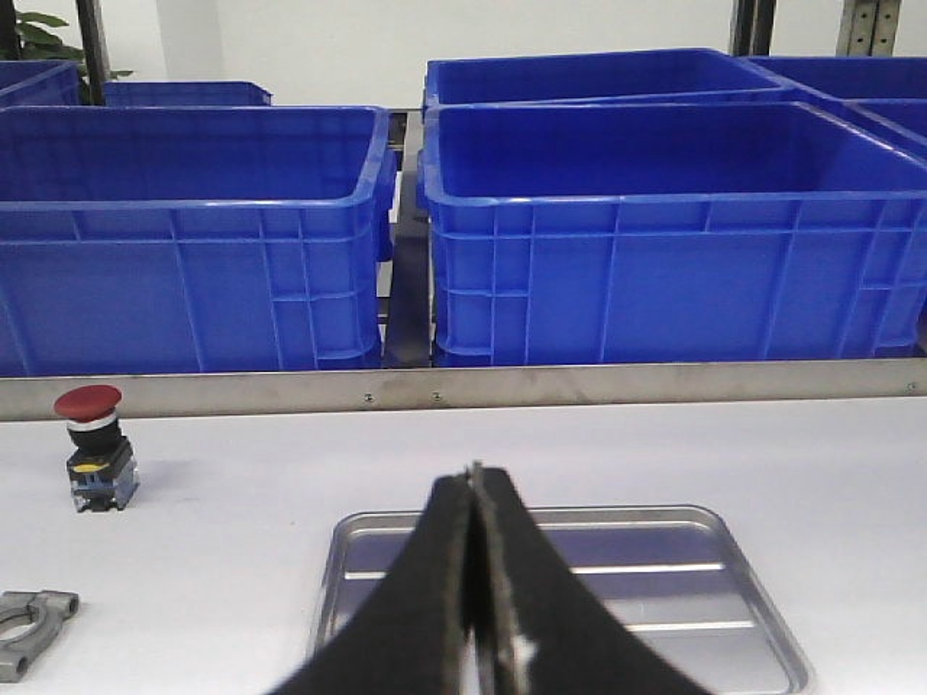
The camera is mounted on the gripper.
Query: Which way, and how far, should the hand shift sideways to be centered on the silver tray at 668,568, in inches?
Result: right 4.6 inches
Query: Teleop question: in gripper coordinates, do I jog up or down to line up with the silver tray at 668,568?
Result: down
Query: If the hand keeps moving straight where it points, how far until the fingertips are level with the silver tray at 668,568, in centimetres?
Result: 23.2 centimetres
